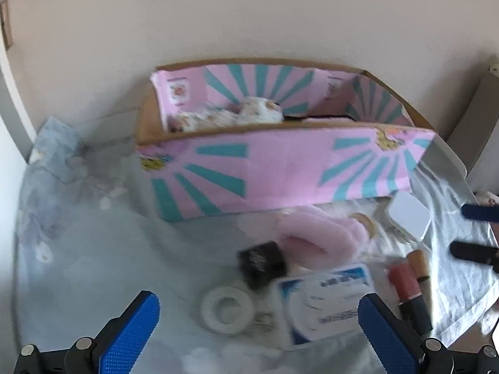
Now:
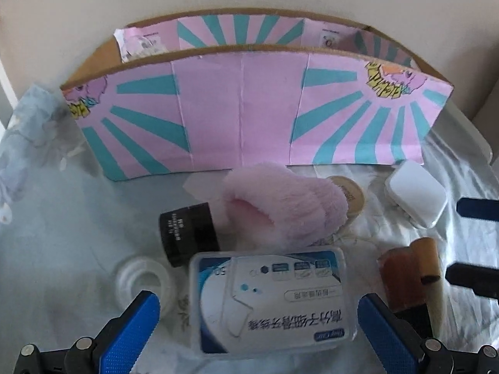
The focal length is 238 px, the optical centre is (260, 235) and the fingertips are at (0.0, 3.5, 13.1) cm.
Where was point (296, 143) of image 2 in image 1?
[321, 187]
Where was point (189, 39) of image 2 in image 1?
[215, 86]
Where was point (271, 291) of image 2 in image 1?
[330, 297]
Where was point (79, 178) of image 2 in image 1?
[133, 219]
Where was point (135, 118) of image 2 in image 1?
[205, 173]
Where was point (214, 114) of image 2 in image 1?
[268, 170]
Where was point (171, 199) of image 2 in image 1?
[230, 236]
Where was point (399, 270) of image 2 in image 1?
[401, 274]
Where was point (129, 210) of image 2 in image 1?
[195, 248]
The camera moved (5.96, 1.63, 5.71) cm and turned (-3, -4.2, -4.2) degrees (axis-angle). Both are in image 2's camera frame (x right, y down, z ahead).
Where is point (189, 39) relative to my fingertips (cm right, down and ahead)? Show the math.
Match in image 1: (215, 86)
Lens distortion: too large to triangulate
Depth by eye ~ 18.0 cm
Right of the camera ~ -7.6 cm
Down from the camera ~ -20.9 cm
From the fingertips = (right, down, depth) - fingertips = (-7.6, -20.9, 18.0) - (0.0, 3.5, 13.1) = (-7.6, -24.4, 4.9) cm
Is that point where the fingertips would close? no
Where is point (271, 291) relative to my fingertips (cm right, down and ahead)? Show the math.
Match in image 1: (330, 297)
Lens distortion: small
Corrected for the turn = (330, 297) rotated by (3, 4.2, 4.2) degrees = (344, 291)
Disparity in x = 344 - 271 = 73 px
Pixels from centre = 344 - 260 = 84 px
Depth = (focal length * move right - pixels from centre * move ahead) / disparity = (238 * 5.96 - 84 * 5.71) / 73 = (1418.48 - 479.64) / 73 = 938.84 / 73 = 12.9 cm
Right of the camera = (x - centre x) * depth / focal length = (271 - 260) * 12.9 / 238 = 0.6 cm
Down from the camera = (y - centre y) * depth / focal length = (291 - 235) * 12.9 / 238 = 3.0 cm
From the fingertips = (right, down, depth) - fingertips = (0.6, 3.0, 12.9) - (0.0, 3.5, 13.1) = (0.6, -0.5, -0.2) cm
Is that point where the fingertips would close? yes
